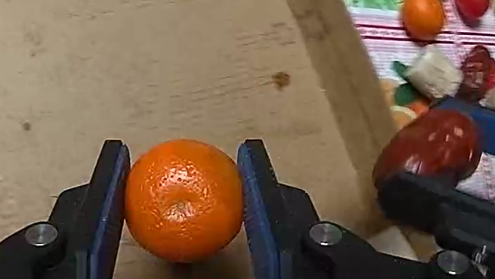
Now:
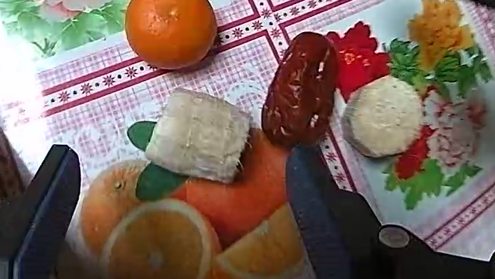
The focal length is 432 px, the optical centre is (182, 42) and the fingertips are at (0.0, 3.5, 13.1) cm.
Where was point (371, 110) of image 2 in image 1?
out of view
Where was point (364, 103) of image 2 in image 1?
out of view
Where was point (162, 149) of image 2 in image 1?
[417, 78]
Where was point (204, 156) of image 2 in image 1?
[437, 89]
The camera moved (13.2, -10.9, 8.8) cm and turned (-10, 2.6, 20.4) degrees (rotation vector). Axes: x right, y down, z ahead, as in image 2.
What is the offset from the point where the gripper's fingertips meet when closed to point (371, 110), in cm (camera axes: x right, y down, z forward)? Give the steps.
In image 1: out of view, so can't triangulate
Estimated depth ≈ 15.2 cm
Right of the camera ≈ 7.2 cm
Down from the camera ≈ 2.6 cm
From the fingertips = (right, down, depth) − fingertips = (7.2, 2.6, 15.2) − (0.0, 3.5, 13.1) = (7.2, -0.9, 2.1) cm
Would closing now pinch that exact spot? no
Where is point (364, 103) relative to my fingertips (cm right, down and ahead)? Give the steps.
In image 1: out of view, so can't triangulate
Estimated depth ≈ 15.4 cm
Right of the camera ≈ 7.0 cm
Down from the camera ≈ 2.3 cm
From the fingertips = (right, down, depth) − fingertips = (7.0, 2.3, 15.4) − (0.0, 3.5, 13.1) = (7.0, -1.2, 2.3) cm
Would closing now pinch that exact spot? no
